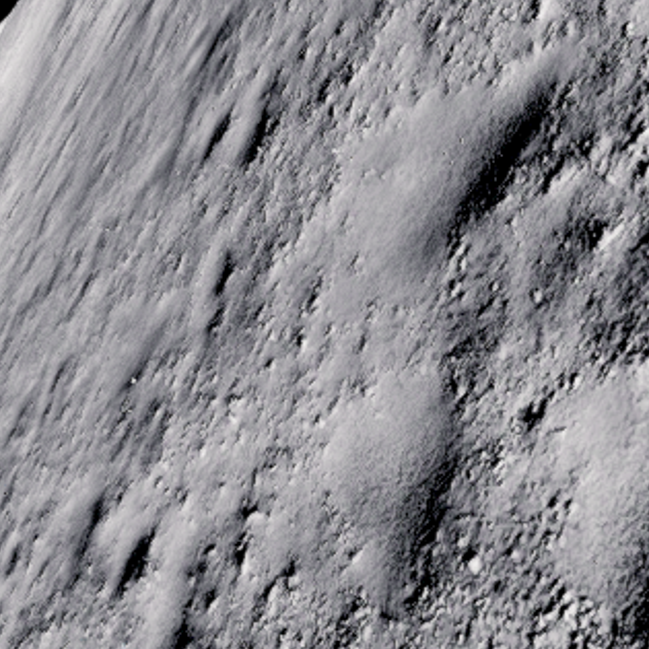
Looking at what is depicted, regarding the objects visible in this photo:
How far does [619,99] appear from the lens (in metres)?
2.88

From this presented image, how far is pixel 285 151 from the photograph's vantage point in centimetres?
538

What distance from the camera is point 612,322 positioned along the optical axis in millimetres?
2609

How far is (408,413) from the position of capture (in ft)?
10.9

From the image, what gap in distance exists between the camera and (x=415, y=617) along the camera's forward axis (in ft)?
9.70

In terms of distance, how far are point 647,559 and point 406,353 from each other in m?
1.48

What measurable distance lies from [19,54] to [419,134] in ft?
99.8

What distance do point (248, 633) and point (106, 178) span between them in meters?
8.04

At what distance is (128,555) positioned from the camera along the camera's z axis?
5302 millimetres

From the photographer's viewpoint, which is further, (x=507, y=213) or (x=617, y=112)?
(x=507, y=213)

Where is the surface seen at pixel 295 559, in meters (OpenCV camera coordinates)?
(-0.16, 1.23, 3.69)

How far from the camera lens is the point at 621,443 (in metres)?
2.46

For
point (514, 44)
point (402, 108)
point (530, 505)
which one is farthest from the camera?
point (402, 108)

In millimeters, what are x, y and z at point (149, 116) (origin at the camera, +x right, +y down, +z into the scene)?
(-2579, -3075, 9285)

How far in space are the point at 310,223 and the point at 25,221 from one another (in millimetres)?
12395

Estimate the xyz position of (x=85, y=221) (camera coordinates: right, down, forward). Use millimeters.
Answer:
(-3808, -1671, 10203)

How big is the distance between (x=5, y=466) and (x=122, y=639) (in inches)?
201

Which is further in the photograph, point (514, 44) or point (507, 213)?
point (514, 44)

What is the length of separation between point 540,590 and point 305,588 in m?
1.39

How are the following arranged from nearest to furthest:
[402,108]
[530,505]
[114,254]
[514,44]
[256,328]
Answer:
[530,505] → [514,44] → [402,108] → [256,328] → [114,254]

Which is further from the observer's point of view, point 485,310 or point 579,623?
point 485,310

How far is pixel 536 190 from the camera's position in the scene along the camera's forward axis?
3101mm

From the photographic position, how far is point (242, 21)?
738 centimetres
